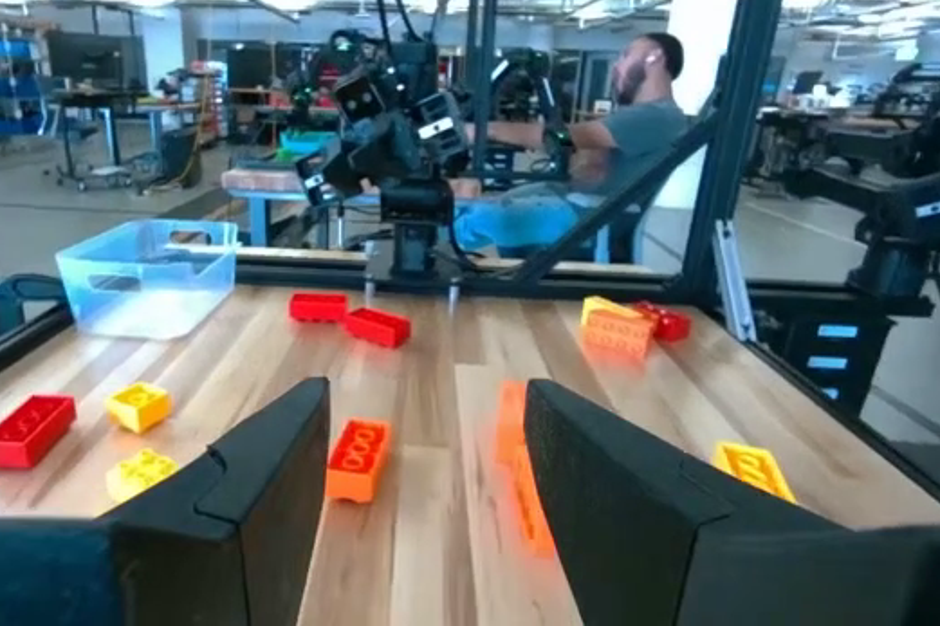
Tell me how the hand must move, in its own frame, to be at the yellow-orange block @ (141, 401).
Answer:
left 0.196 m, down 0.162 m, forward 0.293 m
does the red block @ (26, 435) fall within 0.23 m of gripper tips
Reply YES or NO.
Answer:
NO
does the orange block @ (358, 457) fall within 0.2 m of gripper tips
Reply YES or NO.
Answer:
NO
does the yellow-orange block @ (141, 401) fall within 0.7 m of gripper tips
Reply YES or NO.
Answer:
YES
